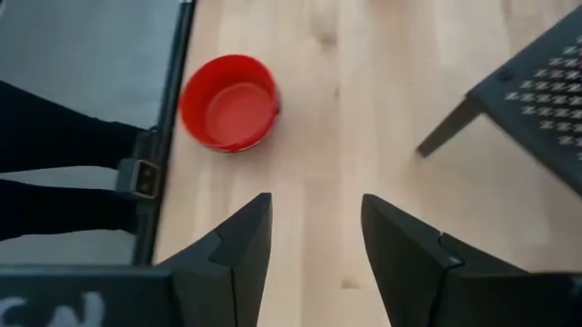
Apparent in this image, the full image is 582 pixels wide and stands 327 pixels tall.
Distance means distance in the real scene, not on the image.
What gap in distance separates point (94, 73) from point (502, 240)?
1.95m

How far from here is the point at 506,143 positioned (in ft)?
1.24

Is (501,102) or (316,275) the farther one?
(316,275)

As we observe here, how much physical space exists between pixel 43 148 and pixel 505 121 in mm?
813

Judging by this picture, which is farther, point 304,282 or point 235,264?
point 304,282

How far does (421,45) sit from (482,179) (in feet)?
0.69

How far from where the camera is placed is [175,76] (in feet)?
1.52

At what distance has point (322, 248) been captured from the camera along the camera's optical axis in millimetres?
363

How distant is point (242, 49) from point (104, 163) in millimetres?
583

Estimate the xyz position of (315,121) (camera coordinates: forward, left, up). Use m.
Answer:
(0.416, -0.036, 0.060)

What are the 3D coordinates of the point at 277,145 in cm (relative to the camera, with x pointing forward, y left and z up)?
(41.1, 1.5, 2.5)

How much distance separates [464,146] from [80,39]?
6.893ft

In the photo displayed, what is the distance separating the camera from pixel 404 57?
43.2cm

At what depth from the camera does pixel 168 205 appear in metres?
0.40

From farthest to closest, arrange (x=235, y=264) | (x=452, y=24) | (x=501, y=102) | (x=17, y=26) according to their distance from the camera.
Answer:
(x=17, y=26)
(x=452, y=24)
(x=501, y=102)
(x=235, y=264)

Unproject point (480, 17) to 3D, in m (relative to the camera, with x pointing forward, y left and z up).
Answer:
(0.438, -0.286, 0.218)

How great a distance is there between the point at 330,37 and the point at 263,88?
150 mm

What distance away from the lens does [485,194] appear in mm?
362

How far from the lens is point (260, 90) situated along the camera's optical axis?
0.40m

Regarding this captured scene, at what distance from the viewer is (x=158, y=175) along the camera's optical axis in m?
0.40

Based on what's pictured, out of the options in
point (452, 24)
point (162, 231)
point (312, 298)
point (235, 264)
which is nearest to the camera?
point (235, 264)

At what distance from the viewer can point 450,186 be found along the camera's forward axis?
0.37 meters

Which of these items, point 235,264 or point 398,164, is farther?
point 398,164
